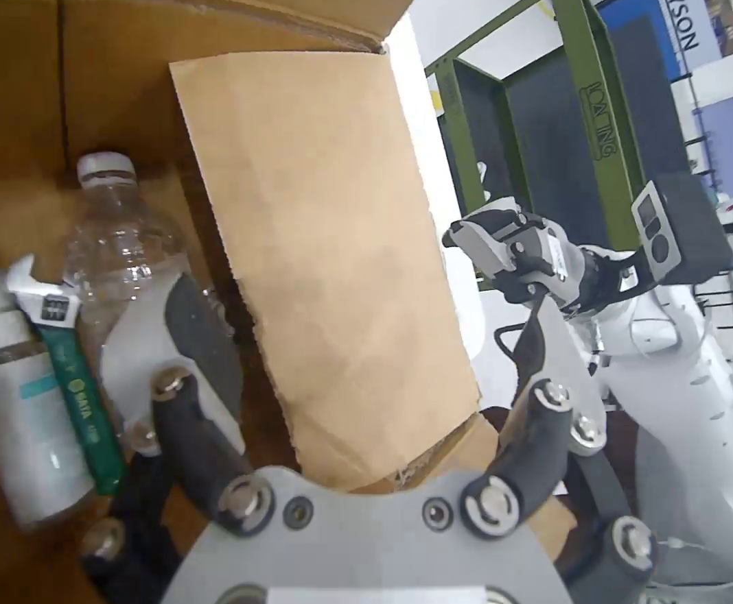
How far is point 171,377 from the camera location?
7.6 centimetres

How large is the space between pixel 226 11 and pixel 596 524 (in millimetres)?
209

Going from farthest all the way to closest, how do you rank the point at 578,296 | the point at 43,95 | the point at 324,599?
1. the point at 578,296
2. the point at 43,95
3. the point at 324,599

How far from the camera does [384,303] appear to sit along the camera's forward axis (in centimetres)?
18.0

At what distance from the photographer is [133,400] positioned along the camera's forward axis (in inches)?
3.08

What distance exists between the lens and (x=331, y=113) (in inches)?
6.50

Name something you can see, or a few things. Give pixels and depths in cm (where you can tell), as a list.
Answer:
- white spray bottle (11, 384)
- clear plastic bottle (114, 240)
- green-handled wrench (69, 376): 17.7 cm

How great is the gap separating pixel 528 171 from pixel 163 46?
1178mm

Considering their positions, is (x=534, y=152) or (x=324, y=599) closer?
(x=324, y=599)

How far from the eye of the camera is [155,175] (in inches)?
8.67

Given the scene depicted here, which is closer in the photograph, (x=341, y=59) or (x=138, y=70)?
(x=138, y=70)

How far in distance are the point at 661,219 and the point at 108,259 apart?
12.82 inches

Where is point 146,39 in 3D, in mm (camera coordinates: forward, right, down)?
(122, -91, -108)

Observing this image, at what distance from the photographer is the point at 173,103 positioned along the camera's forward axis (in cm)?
16.5

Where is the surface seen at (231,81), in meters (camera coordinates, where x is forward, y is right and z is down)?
(0.145, -0.064, -0.103)

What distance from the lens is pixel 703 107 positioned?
293.4cm

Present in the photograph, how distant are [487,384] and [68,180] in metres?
1.689

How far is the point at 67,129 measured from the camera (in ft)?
0.502
